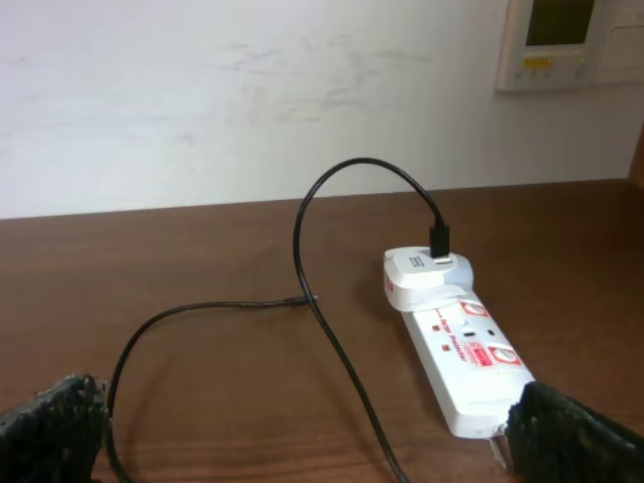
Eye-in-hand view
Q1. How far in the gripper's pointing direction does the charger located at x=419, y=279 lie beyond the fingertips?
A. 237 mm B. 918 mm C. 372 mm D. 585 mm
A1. A

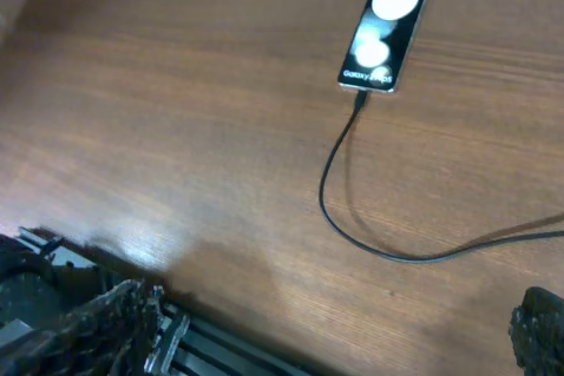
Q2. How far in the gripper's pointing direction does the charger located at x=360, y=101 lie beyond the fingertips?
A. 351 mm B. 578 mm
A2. A

